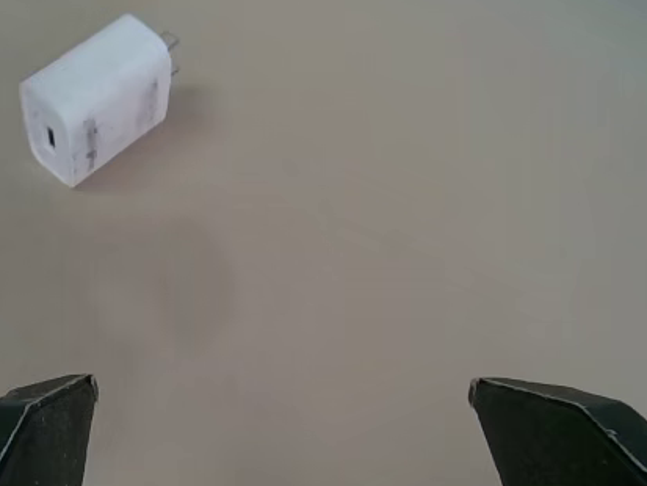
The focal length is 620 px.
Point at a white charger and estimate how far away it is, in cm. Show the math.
Location: (99, 97)
Endpoints: (70, 50), (135, 139)
Size in the image = √((135 − 70)² + (139 − 50)²) = 110 px
True size ≈ 3.8 cm
Depth = focal length × true size / size in the image = 620 × 3.8 / 110 = 21.4 cm
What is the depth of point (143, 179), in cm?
23.6
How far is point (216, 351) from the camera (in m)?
0.211
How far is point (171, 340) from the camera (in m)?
0.210
